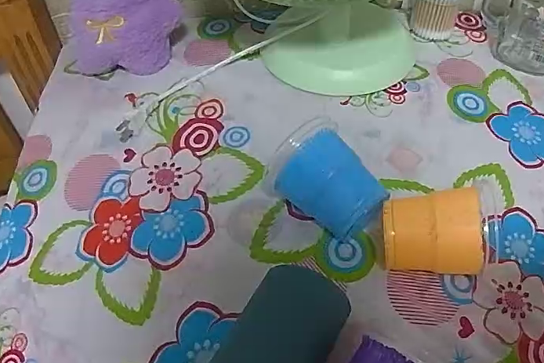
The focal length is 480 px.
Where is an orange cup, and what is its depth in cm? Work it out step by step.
Location: (433, 231)
Edge pixels: (383, 234), (483, 231)
Size in pixels = √((483 - 383)² + (234 - 231)²) = 100 px
Real size ≈ 7.3 cm
Depth = focal length × real size / size in pixels = 480 × 7.3 / 100 = 35.0 cm
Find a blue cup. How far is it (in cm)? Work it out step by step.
Location: (328, 179)
Edge pixels: (294, 150), (369, 226)
Size in pixels = √((369 - 294)² + (226 - 150)²) = 107 px
Real size ≈ 8.1 cm
Depth = focal length × real size / size in pixels = 480 × 8.1 / 107 = 36.3 cm
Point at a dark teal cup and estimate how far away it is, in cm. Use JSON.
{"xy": [277, 348], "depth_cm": 29.3}
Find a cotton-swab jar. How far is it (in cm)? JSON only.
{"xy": [439, 4], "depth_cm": 50.6}
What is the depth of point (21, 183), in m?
0.42
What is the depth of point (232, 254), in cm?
38.8
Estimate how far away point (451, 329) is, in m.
0.36
